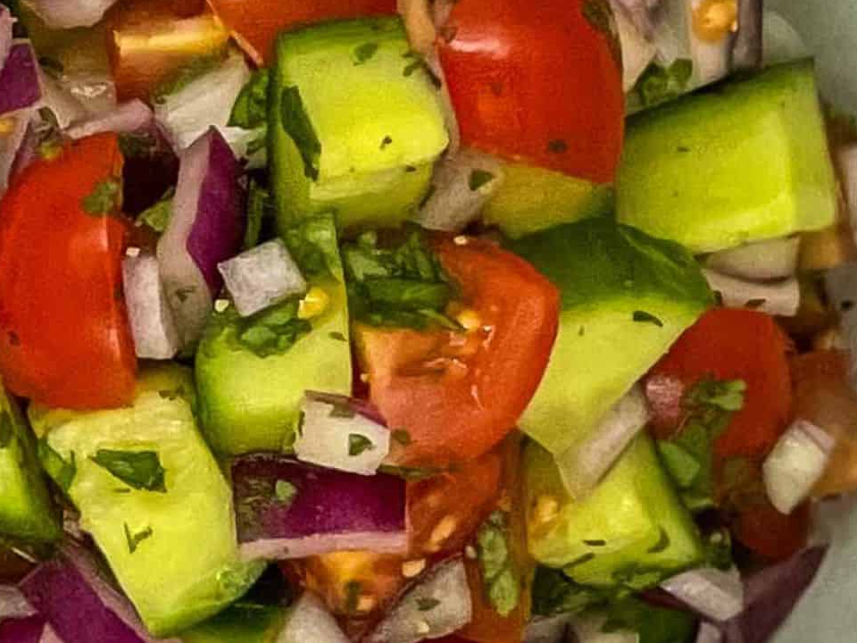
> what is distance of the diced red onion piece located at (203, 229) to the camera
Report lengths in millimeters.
230 millimeters
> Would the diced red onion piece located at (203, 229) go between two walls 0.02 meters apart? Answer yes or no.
Yes
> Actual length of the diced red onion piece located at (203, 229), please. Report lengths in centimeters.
1.9 centimeters
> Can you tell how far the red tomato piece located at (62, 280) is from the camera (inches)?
8.9 inches
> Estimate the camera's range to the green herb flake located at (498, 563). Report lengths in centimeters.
23.6 centimeters
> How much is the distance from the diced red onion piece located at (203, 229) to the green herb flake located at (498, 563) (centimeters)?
4.0 centimeters
